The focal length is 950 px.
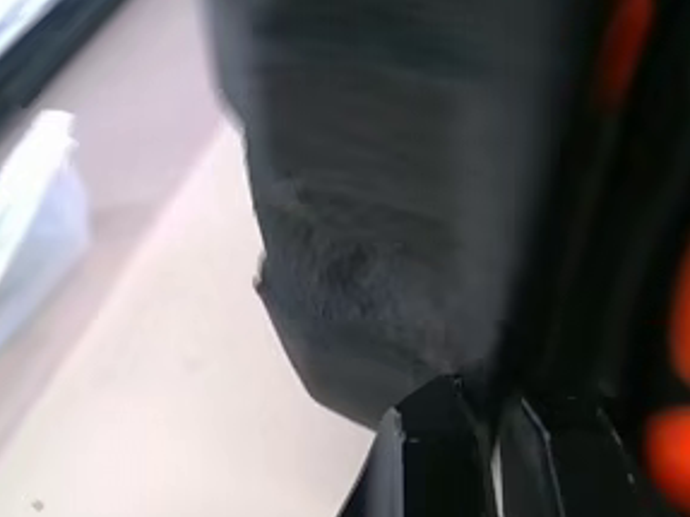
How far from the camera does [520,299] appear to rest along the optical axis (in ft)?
0.366

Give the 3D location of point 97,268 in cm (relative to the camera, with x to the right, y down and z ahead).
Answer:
(-8.3, 0.4, 32.8)

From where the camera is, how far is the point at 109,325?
30.4cm

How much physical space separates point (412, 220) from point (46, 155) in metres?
0.257

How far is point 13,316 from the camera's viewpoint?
1.061 ft

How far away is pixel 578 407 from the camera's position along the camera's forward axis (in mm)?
87

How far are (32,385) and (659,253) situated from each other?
0.231 meters

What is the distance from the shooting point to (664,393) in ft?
0.356

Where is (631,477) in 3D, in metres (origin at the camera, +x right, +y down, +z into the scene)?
(0.023, 0.017, 0.073)

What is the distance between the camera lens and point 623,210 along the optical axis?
0.123 m

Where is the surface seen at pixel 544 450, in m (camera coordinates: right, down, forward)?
(0.017, 0.016, 0.077)

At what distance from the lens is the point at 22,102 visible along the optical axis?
1.447ft

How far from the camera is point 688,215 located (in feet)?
0.403

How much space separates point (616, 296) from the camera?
115mm
